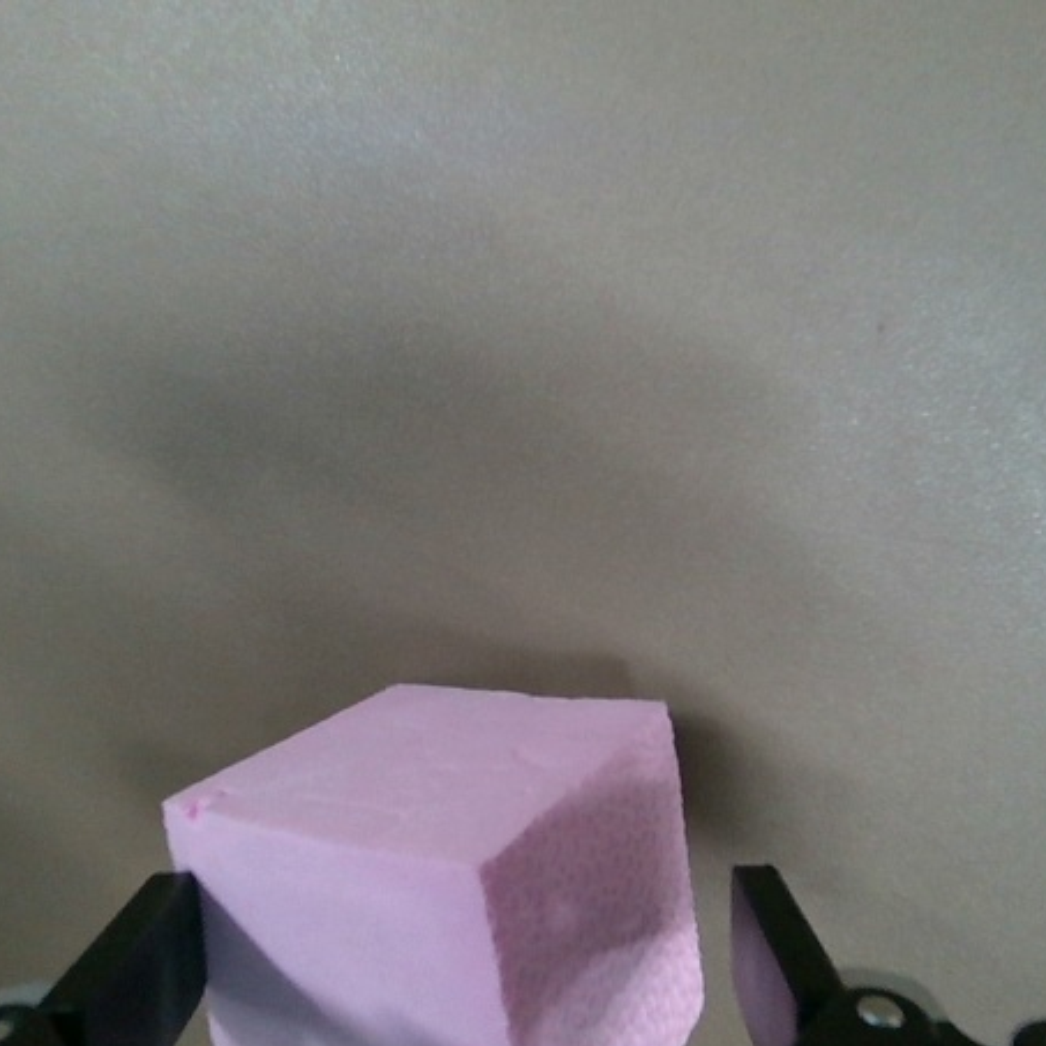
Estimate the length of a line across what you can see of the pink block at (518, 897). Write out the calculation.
True size ≈ 8.2 cm
Opposite edges: (206, 897), (691, 897)
Size in pixels = 691 - 206 = 485 px
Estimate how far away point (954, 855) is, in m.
0.17
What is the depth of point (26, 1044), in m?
0.10
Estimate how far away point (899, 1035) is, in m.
0.10
